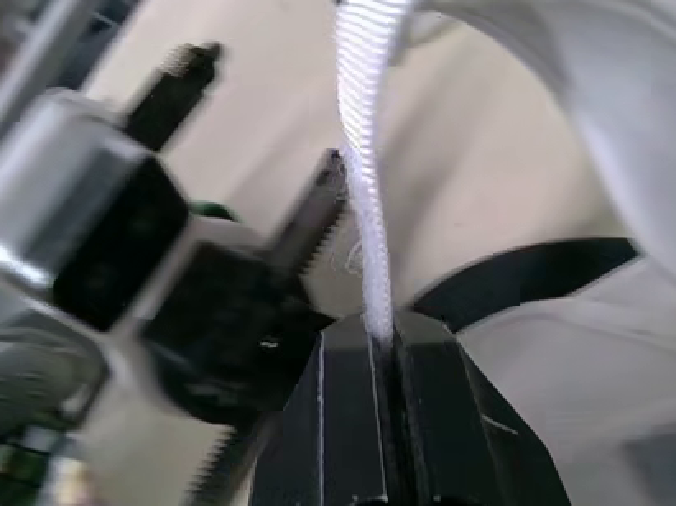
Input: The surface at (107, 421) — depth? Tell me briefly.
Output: Seen from the camera, the surface at (107, 421) lies at a depth of 32.3 cm.
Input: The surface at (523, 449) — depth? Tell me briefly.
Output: Seen from the camera, the surface at (523, 449) lies at a depth of 6.6 cm.
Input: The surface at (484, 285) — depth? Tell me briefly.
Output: Seen from the camera, the surface at (484, 285) lies at a depth of 18.8 cm.
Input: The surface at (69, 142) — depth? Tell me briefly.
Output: Seen from the camera, the surface at (69, 142) lies at a depth of 14.5 cm.
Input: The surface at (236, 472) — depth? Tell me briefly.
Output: Seen from the camera, the surface at (236, 472) lies at a depth of 18.8 cm.
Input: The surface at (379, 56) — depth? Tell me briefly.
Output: Seen from the camera, the surface at (379, 56) lies at a depth of 7.6 cm.
